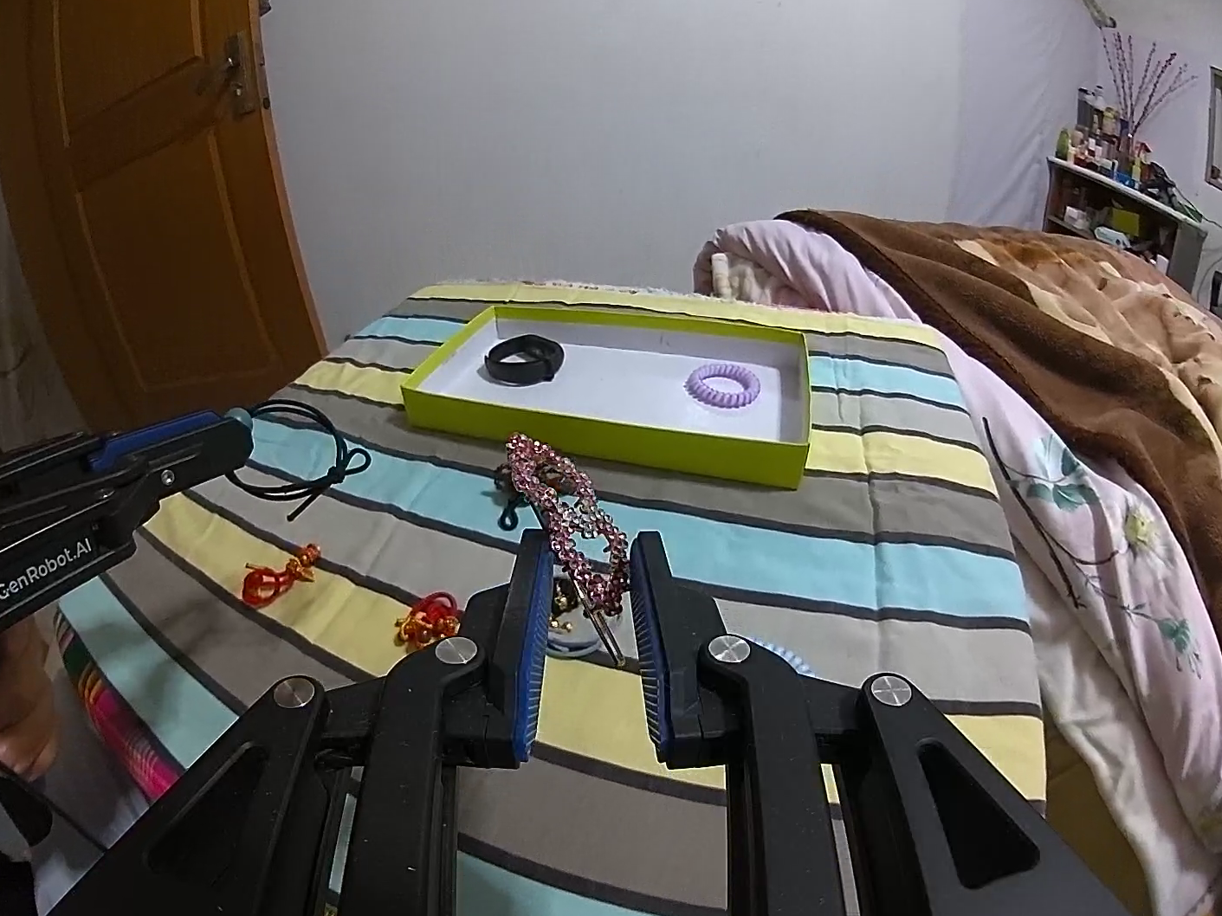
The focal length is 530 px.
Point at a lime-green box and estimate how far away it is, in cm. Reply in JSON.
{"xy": [616, 401], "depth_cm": 39.2}
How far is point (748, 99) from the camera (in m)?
1.23
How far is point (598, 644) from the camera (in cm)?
22.9
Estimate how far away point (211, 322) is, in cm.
104.0
